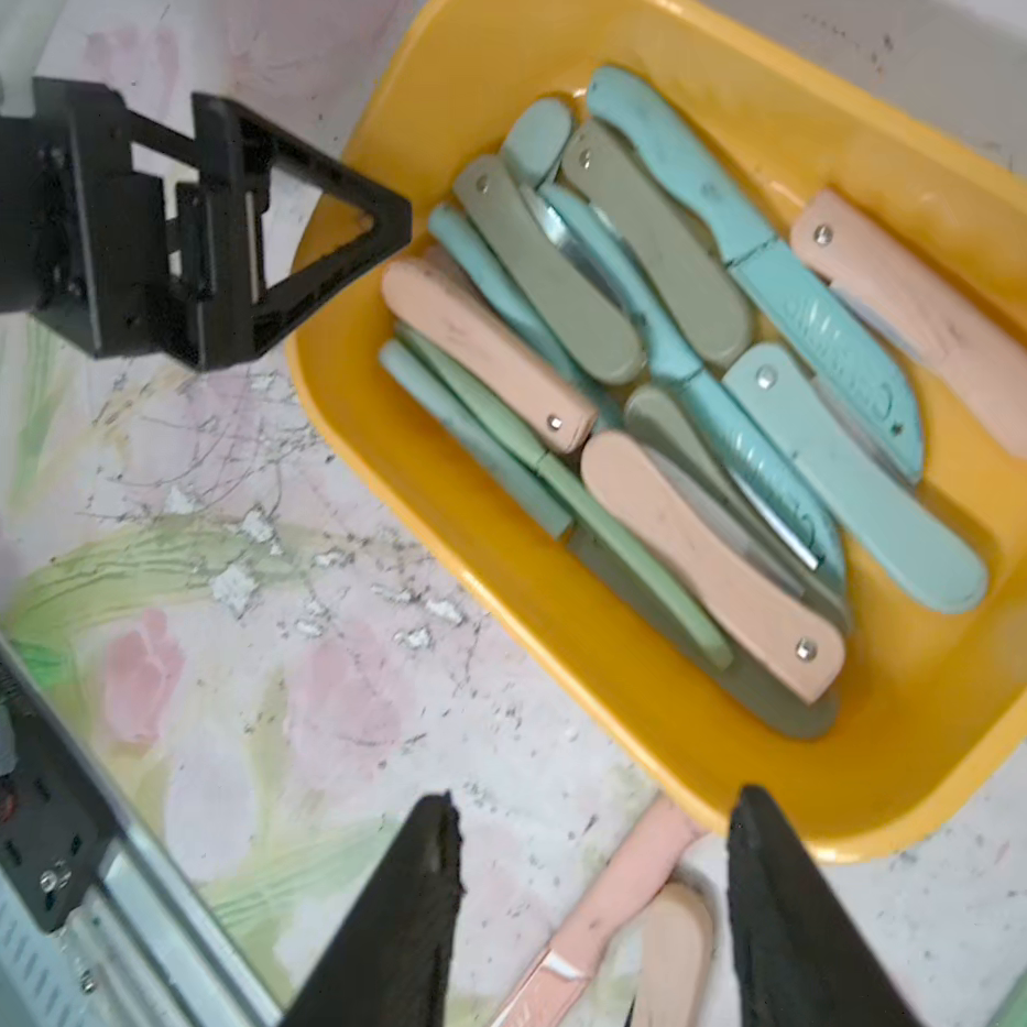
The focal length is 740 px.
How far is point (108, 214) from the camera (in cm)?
19.1
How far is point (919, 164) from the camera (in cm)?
18.3
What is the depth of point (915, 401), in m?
0.23
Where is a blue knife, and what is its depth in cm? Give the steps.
Pixel: (783, 286)
Opposite edges: (599, 70), (924, 449)
Size in the image = sqrt((924 - 599)^2 + (449 - 70)^2) = 499 px
Actual size ≈ 16.1 cm
Distance from the camera = focal length * actual size / size in the image = 740 * 16.1 / 499 = 23.9 cm
